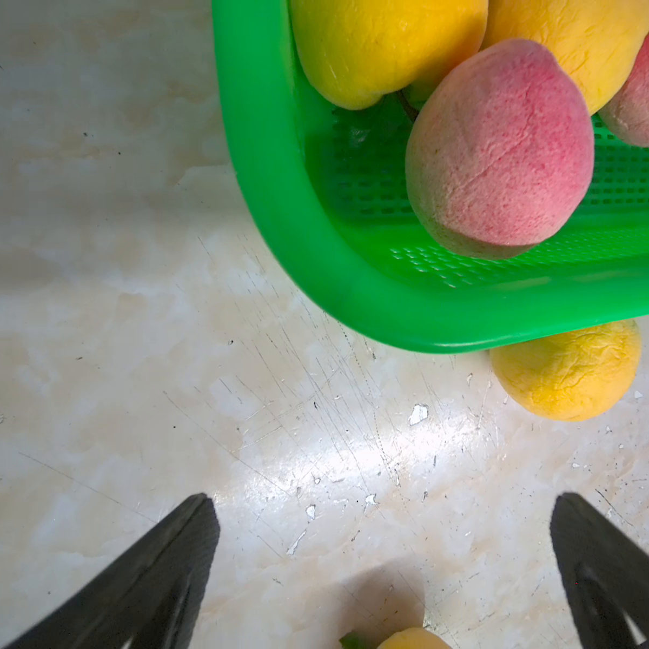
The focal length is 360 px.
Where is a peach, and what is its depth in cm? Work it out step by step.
Position in the image: (500, 154)
Opposite edges: (443, 81), (557, 230)
Size in the image = √((557 - 443)² + (230 - 81)²) = 188 px
Physical size ≈ 6.5 cm
Distance from the camera = focal length · physical size / size in the image = 360 · 6.5 / 188 = 12.4 cm
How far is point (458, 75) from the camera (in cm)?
12.7
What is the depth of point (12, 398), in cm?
15.1
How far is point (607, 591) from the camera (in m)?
0.075
